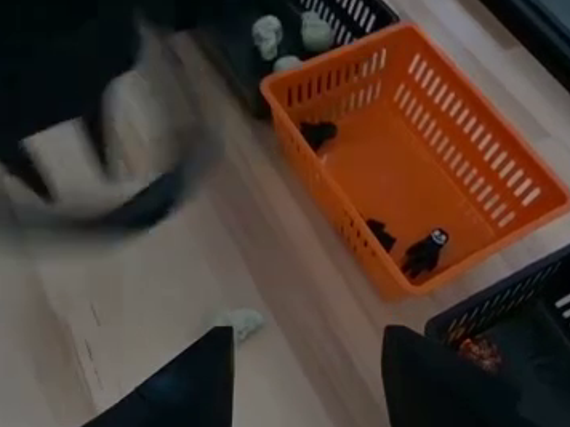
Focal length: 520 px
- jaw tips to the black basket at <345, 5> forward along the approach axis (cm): 30.7
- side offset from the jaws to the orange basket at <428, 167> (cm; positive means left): -10.5
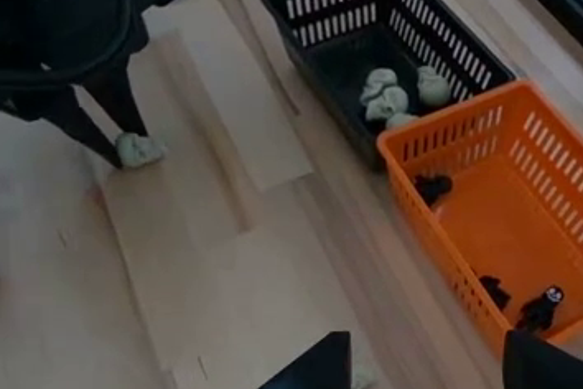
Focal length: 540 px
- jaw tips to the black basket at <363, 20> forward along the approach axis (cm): 37.3
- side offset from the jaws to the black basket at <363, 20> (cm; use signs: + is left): +1.9
